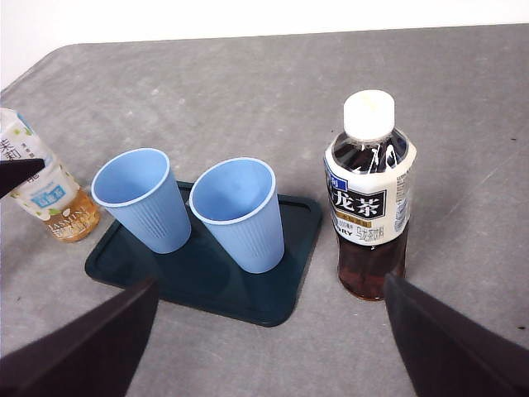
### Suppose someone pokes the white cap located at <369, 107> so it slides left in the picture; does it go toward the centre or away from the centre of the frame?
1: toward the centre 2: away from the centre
1

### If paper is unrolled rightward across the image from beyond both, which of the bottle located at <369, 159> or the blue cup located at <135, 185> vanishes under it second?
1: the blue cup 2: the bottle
2

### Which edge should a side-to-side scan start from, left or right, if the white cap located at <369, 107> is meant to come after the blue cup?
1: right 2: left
2

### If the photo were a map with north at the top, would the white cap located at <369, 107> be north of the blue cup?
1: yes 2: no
1

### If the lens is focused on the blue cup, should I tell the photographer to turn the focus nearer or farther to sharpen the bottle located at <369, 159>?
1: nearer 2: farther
1

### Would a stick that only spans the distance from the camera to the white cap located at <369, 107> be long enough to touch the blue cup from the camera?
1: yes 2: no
2

